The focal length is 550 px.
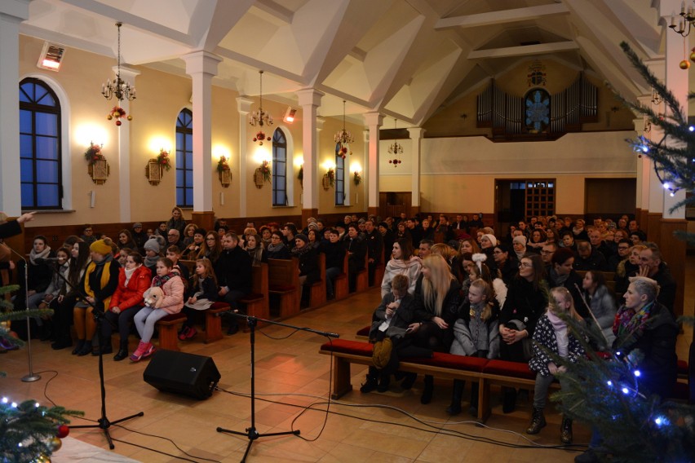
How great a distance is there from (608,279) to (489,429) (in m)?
4.12

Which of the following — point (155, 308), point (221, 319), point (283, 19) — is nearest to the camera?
point (155, 308)

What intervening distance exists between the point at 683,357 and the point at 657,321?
344cm

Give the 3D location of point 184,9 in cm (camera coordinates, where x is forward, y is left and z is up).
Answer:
(1000, 297, 406)

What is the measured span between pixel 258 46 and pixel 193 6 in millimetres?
3497

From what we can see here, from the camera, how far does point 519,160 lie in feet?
69.6

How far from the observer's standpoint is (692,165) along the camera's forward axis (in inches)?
67.4

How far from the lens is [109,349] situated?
657 cm

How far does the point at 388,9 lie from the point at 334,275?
319 inches

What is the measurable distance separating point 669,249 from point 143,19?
9.08 m

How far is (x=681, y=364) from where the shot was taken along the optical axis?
4.46 meters

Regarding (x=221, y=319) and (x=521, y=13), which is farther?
(x=521, y=13)

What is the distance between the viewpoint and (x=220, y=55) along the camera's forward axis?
1079cm

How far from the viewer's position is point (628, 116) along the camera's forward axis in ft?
65.5

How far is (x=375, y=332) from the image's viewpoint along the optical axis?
17.0ft

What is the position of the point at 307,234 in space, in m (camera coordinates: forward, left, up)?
(10.55, 0.76, -0.06)

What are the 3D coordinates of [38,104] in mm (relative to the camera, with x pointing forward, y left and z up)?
(10797, 6088, 2501)

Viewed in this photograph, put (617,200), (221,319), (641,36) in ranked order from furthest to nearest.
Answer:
1. (617,200)
2. (641,36)
3. (221,319)

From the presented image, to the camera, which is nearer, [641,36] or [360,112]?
[641,36]

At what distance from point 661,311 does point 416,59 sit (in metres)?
14.2

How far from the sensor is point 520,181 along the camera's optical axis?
21828mm

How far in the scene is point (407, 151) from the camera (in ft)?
75.8

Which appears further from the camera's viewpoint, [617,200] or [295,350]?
[617,200]
